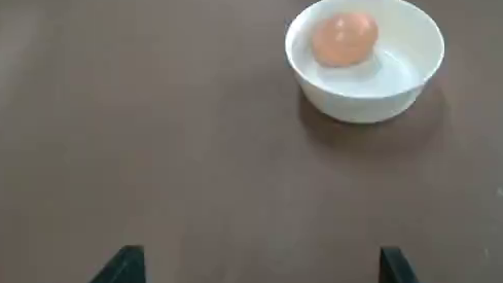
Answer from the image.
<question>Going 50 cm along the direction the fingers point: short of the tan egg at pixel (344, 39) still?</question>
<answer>no</answer>
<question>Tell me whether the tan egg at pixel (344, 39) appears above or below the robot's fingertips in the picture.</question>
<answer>above</answer>
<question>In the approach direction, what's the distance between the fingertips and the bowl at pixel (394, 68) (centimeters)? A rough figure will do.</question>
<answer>20 cm</answer>
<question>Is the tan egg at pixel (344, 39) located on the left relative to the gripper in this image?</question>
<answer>no</answer>
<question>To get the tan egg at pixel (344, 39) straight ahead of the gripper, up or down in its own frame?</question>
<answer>up</answer>
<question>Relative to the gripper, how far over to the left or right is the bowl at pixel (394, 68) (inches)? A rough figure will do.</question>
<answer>4 in right</answer>
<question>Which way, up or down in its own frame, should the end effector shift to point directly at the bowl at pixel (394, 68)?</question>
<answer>up</answer>
